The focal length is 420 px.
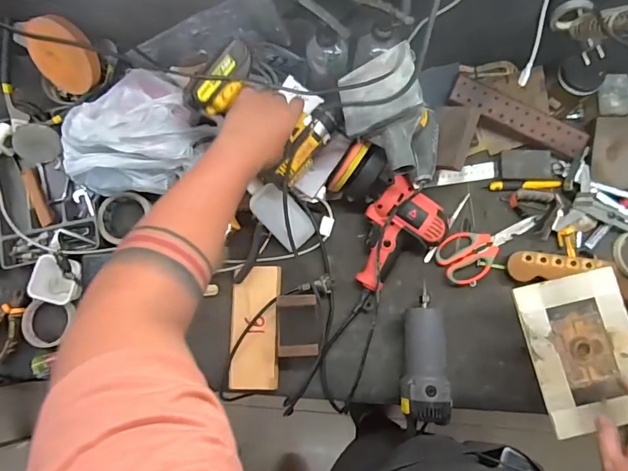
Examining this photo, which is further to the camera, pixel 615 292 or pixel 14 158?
pixel 14 158

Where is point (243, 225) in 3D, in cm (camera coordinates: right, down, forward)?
(-11.8, -1.7, 71.2)

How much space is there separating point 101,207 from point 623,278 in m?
0.887

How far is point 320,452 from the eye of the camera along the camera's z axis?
1.370 meters

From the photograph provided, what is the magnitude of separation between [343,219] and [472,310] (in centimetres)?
26.9

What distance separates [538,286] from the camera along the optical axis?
1.979ft

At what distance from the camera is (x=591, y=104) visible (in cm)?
72.6

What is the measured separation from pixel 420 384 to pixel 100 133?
594 millimetres

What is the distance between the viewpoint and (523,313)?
0.608 metres

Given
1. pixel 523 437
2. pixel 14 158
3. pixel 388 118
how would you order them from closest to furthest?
pixel 388 118, pixel 14 158, pixel 523 437

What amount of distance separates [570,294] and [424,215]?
23.7 cm

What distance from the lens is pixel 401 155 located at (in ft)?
1.933

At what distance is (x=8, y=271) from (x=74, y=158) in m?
0.258

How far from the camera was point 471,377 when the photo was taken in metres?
0.710

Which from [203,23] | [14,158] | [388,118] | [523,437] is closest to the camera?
[388,118]

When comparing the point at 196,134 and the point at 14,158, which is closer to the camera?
the point at 196,134

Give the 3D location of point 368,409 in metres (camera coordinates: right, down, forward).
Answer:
(0.166, 0.530, 1.295)

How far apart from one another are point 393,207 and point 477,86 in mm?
254

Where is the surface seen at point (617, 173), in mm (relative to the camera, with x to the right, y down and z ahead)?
(519, -106, 711)

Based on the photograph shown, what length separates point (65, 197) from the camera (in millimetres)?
760

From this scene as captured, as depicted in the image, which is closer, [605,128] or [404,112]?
[404,112]

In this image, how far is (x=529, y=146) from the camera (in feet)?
2.389

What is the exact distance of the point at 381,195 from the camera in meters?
0.679
